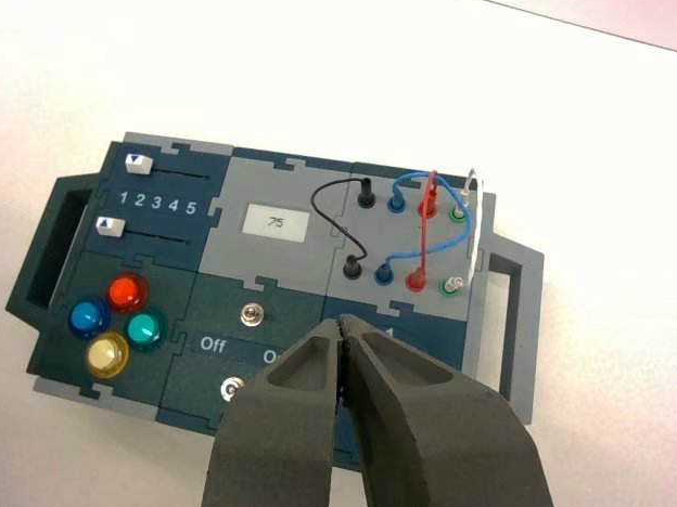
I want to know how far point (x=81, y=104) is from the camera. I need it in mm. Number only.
504

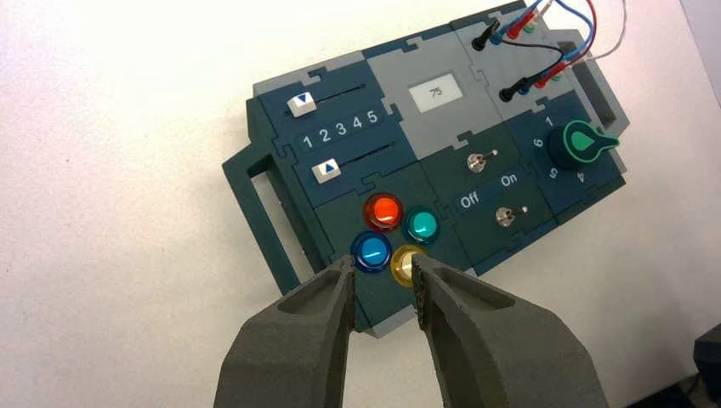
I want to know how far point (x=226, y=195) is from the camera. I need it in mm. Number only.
354

